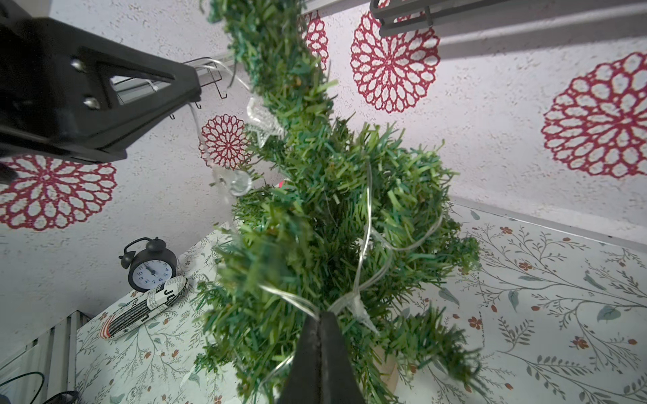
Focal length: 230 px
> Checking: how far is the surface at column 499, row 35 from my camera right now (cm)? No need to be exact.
36 cm.
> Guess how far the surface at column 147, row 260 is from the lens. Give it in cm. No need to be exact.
48 cm.
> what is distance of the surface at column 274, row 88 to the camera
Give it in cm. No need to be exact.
12 cm.
